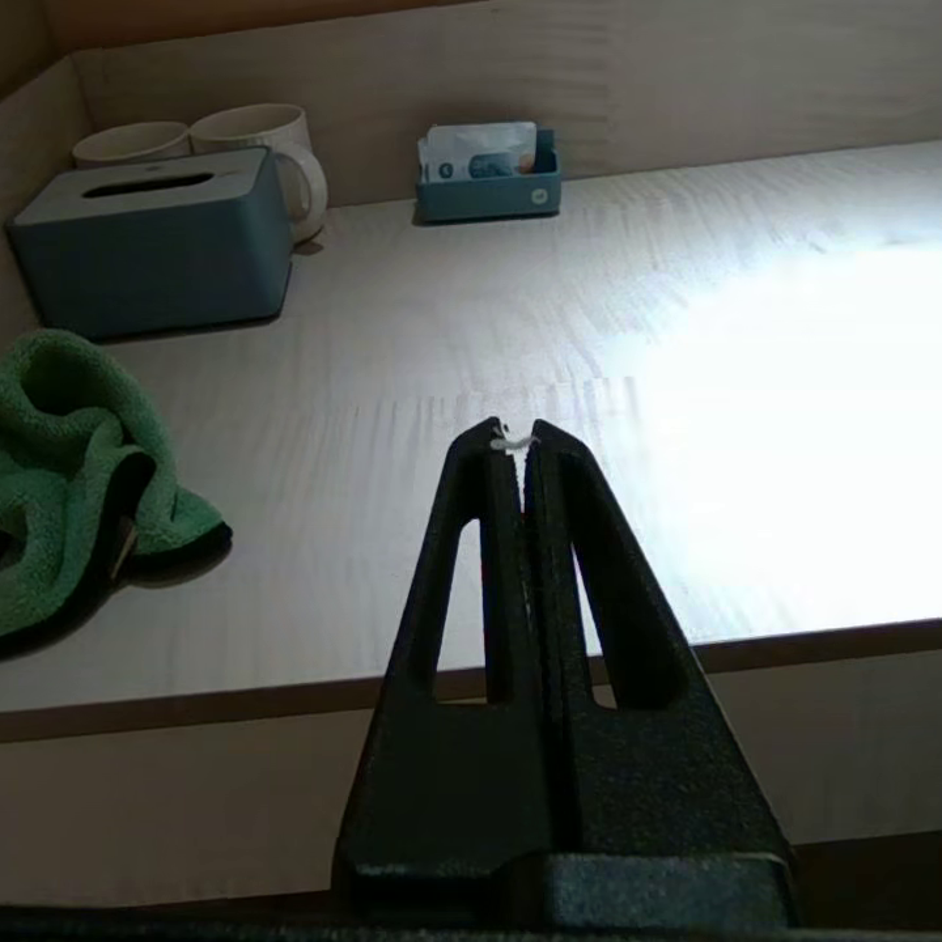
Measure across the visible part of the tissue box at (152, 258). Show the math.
Actual size ≈ 11.9 cm
Edge pixels: (140, 164), (161, 328)
Size in pixels = √((161 − 140)² + (328 − 164)²) = 165 px
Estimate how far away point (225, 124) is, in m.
0.675
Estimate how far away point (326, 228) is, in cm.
71.9
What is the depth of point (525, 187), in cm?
67.1
